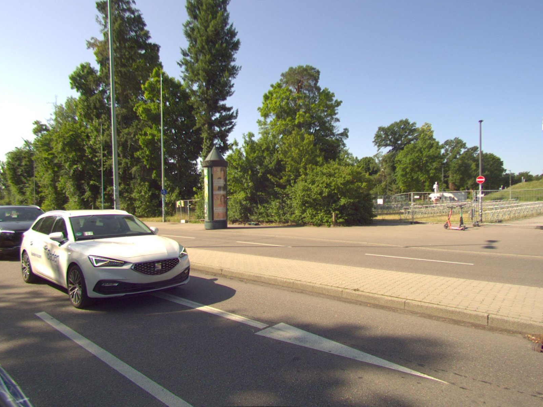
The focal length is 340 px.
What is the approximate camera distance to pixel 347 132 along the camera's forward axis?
48.2 m

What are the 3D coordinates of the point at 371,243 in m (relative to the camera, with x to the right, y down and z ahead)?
(4.12, 1.60, 14.14)

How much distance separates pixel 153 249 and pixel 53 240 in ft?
6.25

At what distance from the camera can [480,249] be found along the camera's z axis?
11.9 m

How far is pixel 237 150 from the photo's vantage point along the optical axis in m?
24.9

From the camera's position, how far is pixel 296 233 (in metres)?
18.6

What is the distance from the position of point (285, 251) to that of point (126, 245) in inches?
274

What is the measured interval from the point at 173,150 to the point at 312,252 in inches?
1094

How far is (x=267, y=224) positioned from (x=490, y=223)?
1409cm

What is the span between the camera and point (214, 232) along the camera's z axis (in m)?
21.0

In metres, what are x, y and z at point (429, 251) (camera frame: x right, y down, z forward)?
(5.48, 1.61, 11.92)

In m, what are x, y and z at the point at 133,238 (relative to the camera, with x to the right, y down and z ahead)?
(-2.33, 0.57, 5.68)

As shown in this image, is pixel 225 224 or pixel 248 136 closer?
pixel 225 224

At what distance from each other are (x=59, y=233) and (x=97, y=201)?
46.3m

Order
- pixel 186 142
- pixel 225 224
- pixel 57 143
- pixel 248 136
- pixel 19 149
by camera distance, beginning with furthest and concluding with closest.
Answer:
pixel 19 149
pixel 57 143
pixel 186 142
pixel 248 136
pixel 225 224

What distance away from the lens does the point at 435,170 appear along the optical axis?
70.4 metres

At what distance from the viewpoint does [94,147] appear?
44.9m

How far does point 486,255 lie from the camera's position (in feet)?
35.3

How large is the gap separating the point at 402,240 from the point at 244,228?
11412mm

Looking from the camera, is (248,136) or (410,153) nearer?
(248,136)

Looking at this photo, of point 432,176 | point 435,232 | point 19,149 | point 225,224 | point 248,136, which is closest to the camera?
point 435,232

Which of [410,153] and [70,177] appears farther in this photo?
[410,153]

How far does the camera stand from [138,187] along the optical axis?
39.2 metres
